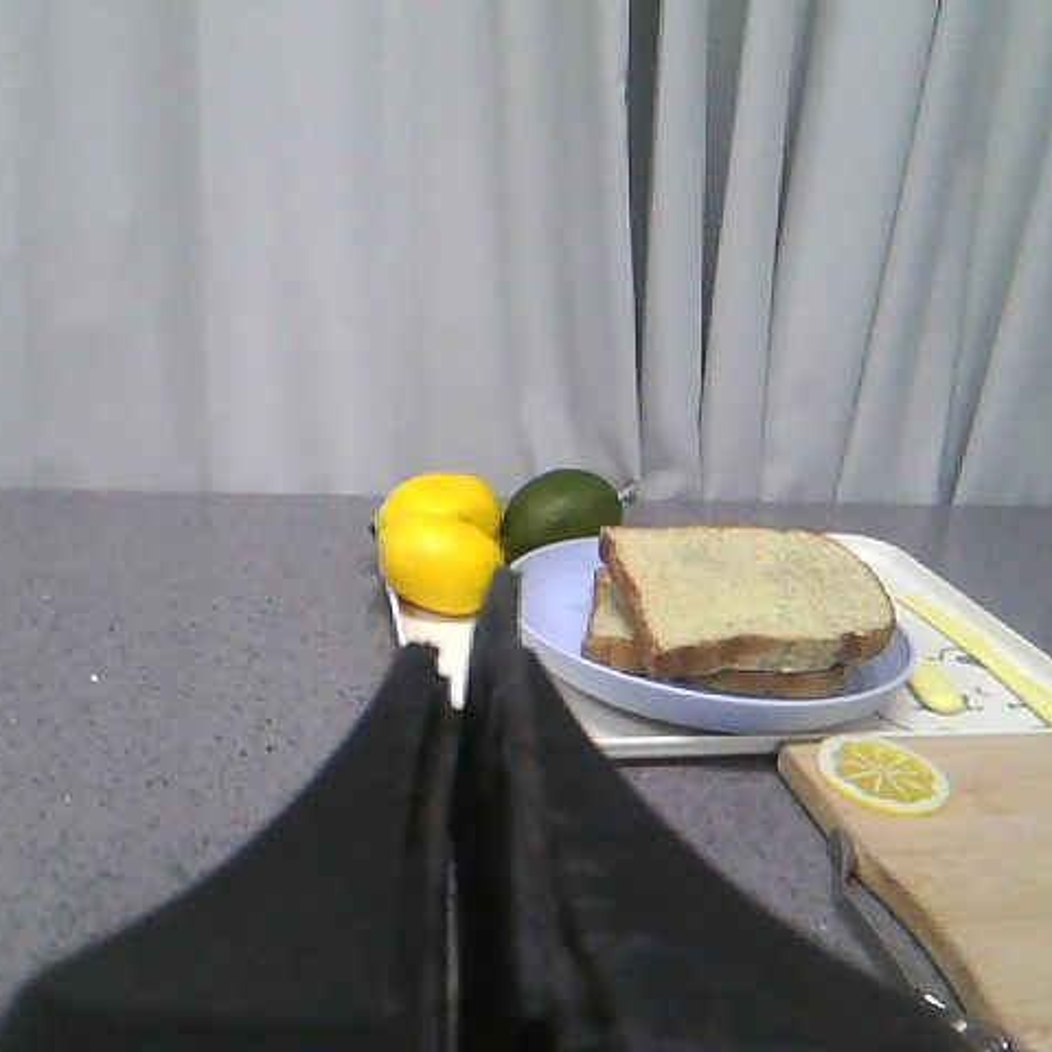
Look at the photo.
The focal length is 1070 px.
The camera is 28.3 cm above the work surface.
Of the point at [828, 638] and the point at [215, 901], the point at [828, 638] is lower.
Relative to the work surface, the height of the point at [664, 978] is 23.8 cm.
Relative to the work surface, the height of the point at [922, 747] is 1.7 cm.
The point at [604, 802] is 23.3 cm above the work surface.
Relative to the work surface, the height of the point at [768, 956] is 23.7 cm.
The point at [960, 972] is 1.6 cm above the work surface.
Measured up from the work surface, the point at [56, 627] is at 0.0 cm.
